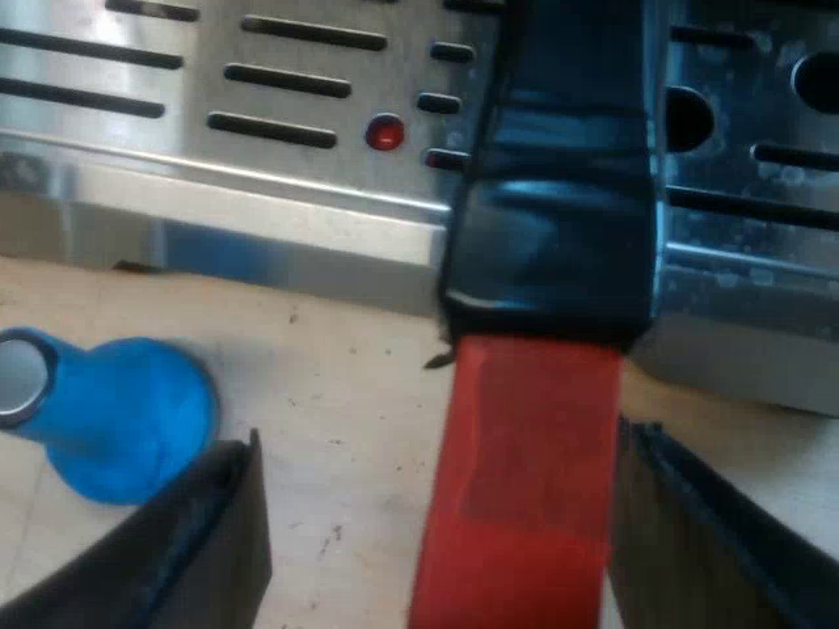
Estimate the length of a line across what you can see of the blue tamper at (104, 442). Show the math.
True span: about 4.6 cm
Opposite edges: (99, 502), (113, 341)
Apparent span = sqrt((113 - 99)^2 + (502 - 341)^2) = 162 px
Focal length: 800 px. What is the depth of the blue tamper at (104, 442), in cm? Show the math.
Depth = focal length * true span / apparent span = 800 * 4.6 / 162 = 22.7 cm
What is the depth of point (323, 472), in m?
0.25
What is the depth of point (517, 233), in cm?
10.0
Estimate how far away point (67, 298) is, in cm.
27.0
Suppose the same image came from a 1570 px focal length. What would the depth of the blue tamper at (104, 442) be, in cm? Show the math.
Depth = focal length * true span / apparent span = 1570 * 4.6 / 162 = 44.6 cm
